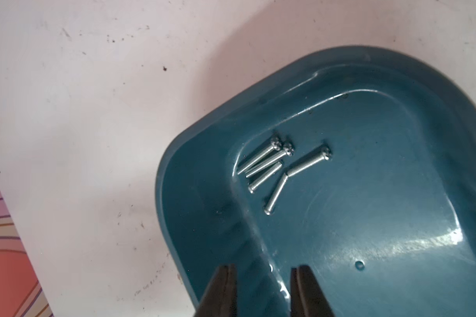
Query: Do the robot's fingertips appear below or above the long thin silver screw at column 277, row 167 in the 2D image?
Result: below
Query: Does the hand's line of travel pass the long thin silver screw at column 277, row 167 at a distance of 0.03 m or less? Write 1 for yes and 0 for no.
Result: 1
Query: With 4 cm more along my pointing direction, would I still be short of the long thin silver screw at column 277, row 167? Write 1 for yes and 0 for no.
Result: 1
